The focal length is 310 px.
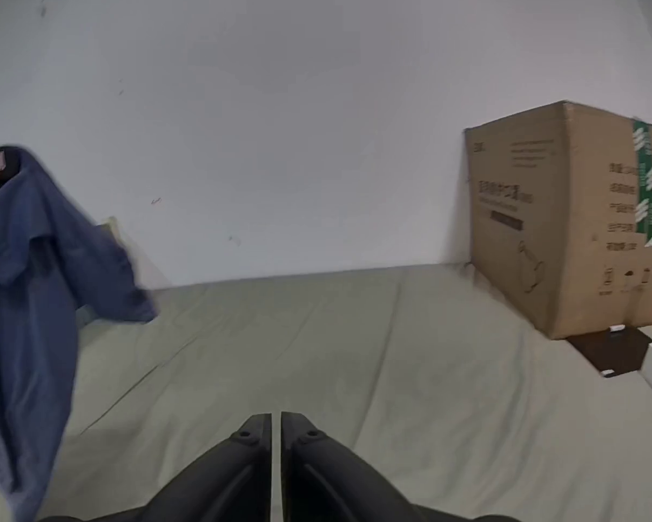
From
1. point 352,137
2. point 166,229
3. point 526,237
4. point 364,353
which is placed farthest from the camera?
point 166,229

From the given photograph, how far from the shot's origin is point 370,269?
3.833 feet

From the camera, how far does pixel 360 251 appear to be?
118.0 centimetres

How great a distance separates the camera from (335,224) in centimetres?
116.0

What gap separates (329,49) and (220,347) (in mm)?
1073

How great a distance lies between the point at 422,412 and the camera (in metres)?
0.432

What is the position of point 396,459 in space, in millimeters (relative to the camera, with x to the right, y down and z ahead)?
(105, 260, 350)

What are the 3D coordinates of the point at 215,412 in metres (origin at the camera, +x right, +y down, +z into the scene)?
(-0.186, 0.263, 0.463)

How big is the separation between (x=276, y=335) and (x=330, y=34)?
1.064 meters

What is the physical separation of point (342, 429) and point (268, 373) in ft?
0.713

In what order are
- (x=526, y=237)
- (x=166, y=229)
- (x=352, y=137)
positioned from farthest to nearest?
1. (x=166, y=229)
2. (x=352, y=137)
3. (x=526, y=237)

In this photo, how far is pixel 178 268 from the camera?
125.6cm

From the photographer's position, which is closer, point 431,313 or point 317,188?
point 431,313

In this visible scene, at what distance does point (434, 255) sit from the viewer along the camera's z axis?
1.161 m

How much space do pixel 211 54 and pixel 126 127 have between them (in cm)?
49.8

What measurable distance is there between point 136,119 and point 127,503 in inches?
54.34

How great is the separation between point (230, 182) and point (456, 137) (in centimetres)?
87.5

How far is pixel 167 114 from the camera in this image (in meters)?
1.071

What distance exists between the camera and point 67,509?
8.77 inches

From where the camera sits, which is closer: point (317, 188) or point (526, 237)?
point (526, 237)

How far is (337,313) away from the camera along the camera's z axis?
2.686 feet

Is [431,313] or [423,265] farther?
[423,265]

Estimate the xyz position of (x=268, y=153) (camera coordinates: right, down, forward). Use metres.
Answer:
(-0.204, -0.407, 1.102)
